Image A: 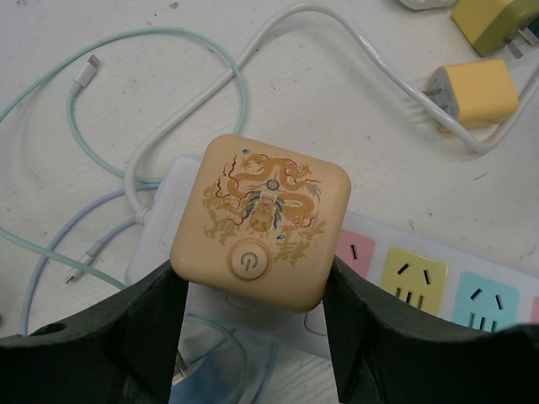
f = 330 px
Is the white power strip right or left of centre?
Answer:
right
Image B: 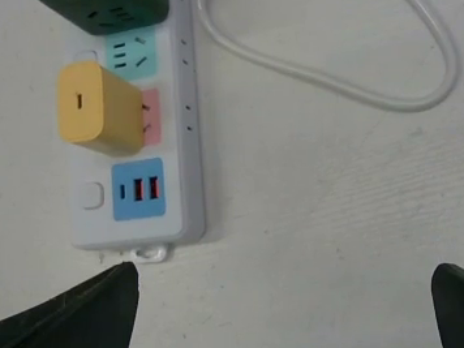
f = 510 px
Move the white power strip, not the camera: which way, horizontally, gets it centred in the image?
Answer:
right
